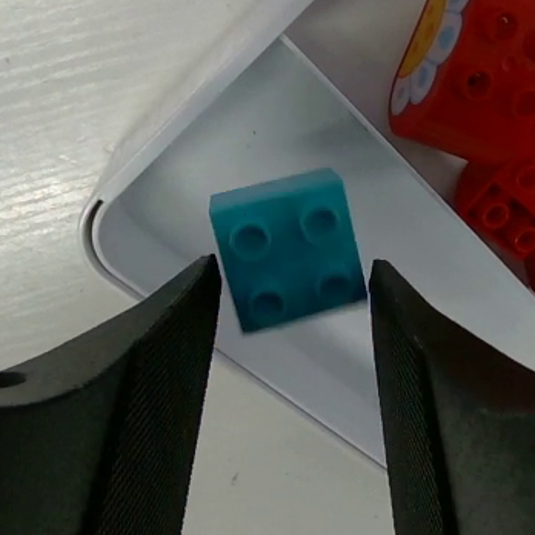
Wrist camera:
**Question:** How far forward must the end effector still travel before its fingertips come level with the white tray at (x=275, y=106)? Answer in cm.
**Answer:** 6 cm

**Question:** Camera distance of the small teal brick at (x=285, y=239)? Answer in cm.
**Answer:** 14 cm

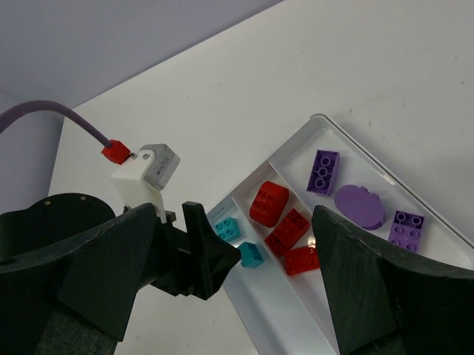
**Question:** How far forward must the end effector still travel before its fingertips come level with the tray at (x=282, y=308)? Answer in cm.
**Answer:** 3 cm

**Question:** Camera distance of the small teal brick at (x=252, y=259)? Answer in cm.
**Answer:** 41 cm

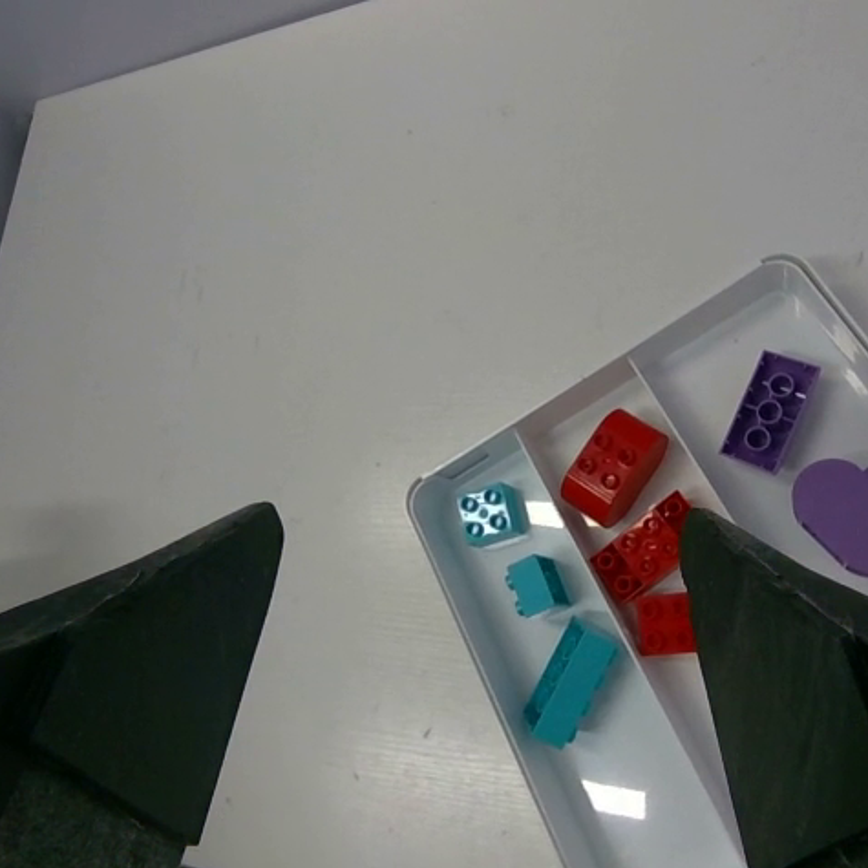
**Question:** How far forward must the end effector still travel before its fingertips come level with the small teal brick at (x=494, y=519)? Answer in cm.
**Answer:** 16 cm

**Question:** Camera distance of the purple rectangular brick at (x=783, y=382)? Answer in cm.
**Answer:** 39 cm

